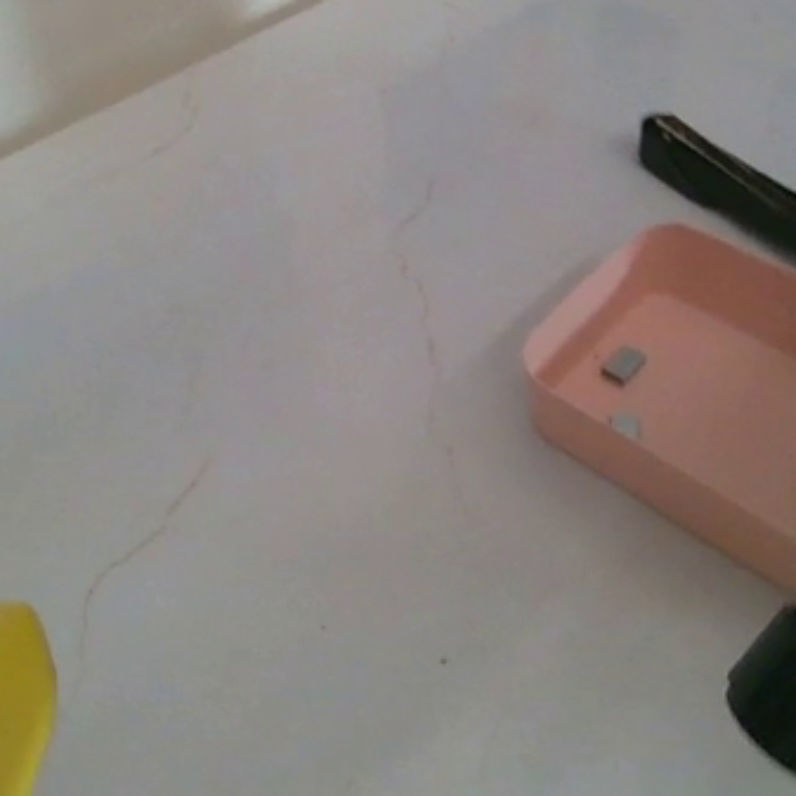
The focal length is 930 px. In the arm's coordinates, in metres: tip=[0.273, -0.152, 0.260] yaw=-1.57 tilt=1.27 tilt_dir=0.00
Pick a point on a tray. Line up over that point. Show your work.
Tray: at (709, 329)
Where the gripper would land: below the picture
Gap right in the picture ≈ 0.121 m
Gap up in the picture ≈ 0.285 m
Picture right, in the arm's axes = (cos(yaw), sin(yaw)) = (cos(-1.57), sin(-1.57)) = (0.001, -1.000)
Picture up, in the arm's axes = (-sin(yaw), cos(yaw)) = (1.000, 0.001)
Move = gap right · picture right + gap up · picture up = 0.121 · (0.001, -1.000) + 0.285 · (1.000, 0.001) = (0.285, -0.121) m
Target = tip + move = (0.273, -0.152) + (0.285, -0.121) = (0.558, -0.273) m
Length of the move = √(0.285² + (-0.121)²) = 0.310 m
Lined up to begin with (within 0.02 m)? 0.310 ≥ 0.02, so no
